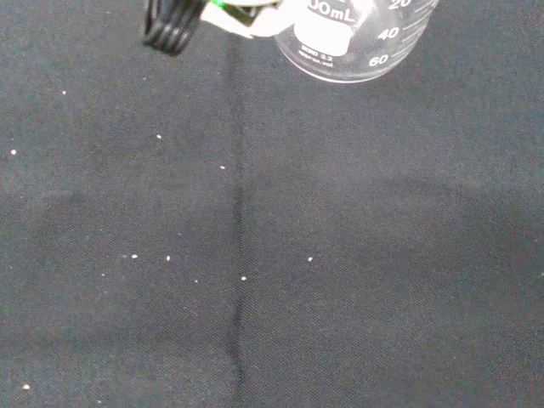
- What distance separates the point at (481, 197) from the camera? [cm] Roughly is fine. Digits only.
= 22
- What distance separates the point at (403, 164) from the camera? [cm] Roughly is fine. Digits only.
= 22
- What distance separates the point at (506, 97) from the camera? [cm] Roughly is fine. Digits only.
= 24
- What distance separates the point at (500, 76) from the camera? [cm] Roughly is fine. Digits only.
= 25
